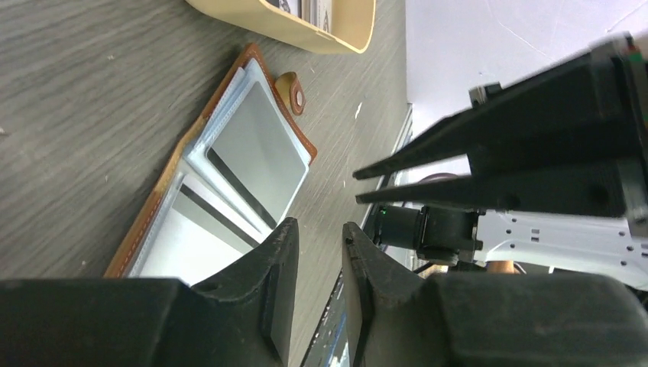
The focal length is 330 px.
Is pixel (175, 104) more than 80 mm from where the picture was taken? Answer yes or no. yes
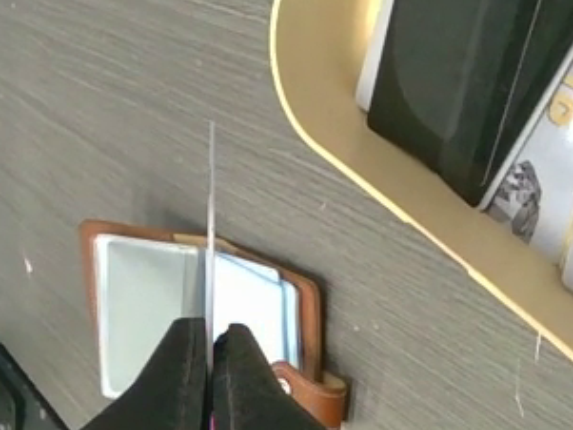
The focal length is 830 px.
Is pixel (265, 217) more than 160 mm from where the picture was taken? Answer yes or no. yes
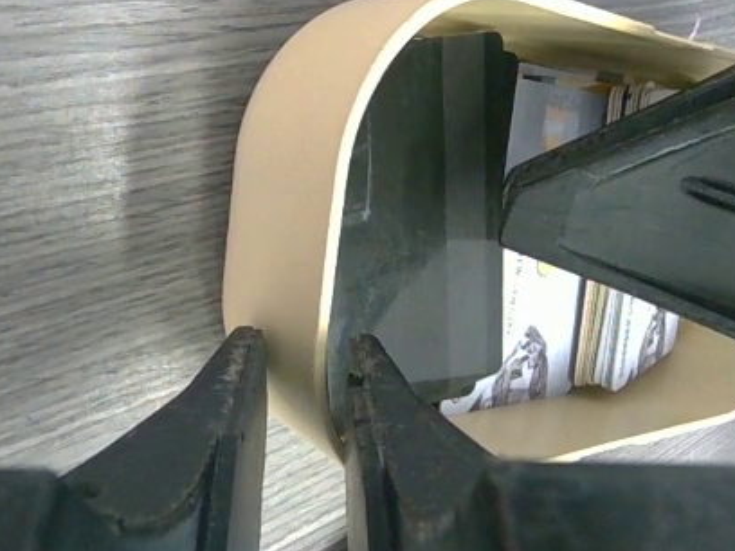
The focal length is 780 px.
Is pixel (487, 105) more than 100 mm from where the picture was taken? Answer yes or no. yes
